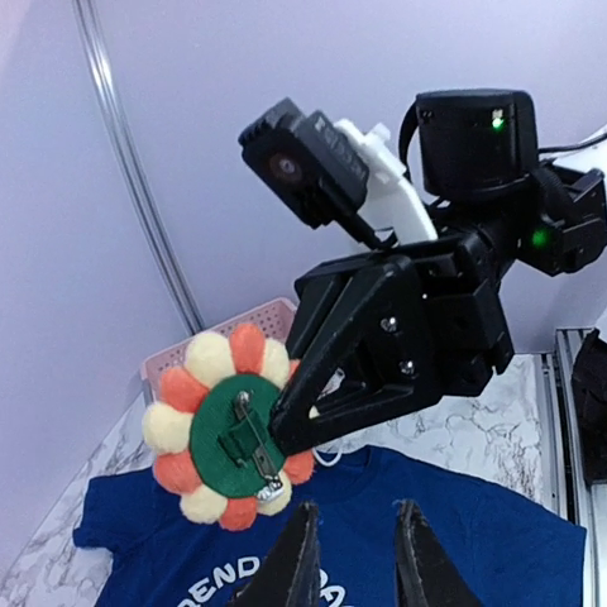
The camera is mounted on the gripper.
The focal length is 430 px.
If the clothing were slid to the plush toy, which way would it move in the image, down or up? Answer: up
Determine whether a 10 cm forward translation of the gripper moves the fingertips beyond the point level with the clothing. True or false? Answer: False
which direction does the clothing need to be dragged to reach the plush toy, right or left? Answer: left
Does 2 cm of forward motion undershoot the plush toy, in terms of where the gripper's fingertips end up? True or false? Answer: True
